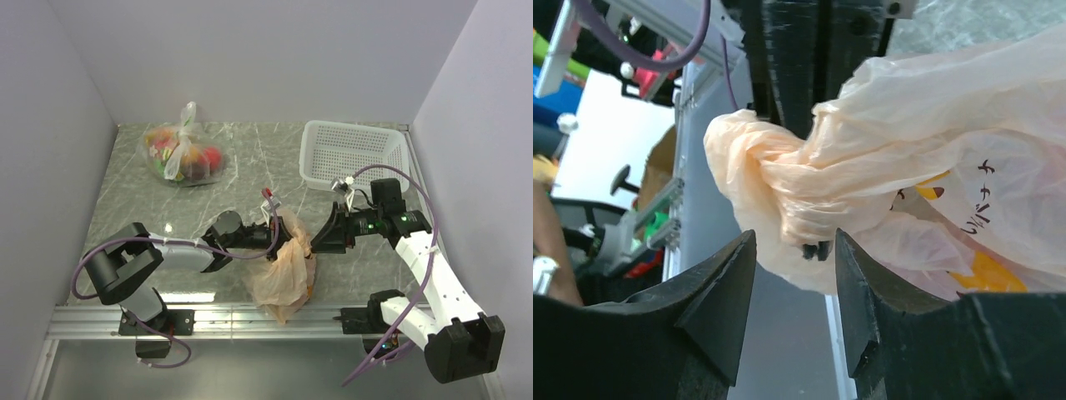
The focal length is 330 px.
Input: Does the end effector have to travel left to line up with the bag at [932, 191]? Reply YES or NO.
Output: NO
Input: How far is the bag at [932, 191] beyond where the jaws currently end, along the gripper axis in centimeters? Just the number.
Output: 3.6
